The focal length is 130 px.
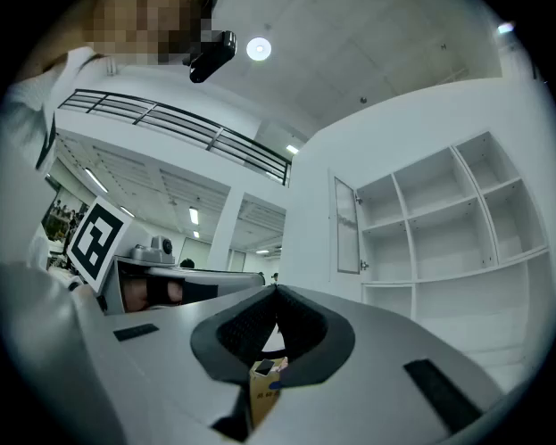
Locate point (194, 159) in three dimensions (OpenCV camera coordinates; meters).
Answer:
(-1.204, -0.908, 1.652)

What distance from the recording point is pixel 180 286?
3.39 inches

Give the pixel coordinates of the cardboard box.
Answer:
[263, 388]

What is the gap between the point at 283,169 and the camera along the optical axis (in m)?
2.759

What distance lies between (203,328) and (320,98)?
13.284 ft

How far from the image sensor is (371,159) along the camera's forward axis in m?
1.058

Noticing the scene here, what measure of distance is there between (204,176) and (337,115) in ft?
11.484

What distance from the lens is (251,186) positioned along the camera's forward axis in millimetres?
2015

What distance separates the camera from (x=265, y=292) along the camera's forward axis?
0.317 feet

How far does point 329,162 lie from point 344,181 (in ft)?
3.217

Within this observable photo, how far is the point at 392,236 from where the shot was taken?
2.500 ft

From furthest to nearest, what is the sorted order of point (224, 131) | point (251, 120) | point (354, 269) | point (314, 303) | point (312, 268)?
point (251, 120) > point (224, 131) > point (312, 268) > point (354, 269) > point (314, 303)

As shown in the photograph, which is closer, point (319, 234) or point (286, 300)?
point (286, 300)

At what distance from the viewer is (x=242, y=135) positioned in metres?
2.366

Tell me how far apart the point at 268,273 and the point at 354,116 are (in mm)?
5383

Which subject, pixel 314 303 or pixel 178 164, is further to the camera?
pixel 178 164

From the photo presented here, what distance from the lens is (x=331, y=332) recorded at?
0.048 m

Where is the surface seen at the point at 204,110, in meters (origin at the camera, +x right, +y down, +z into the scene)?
(-1.528, -2.339, 2.116)
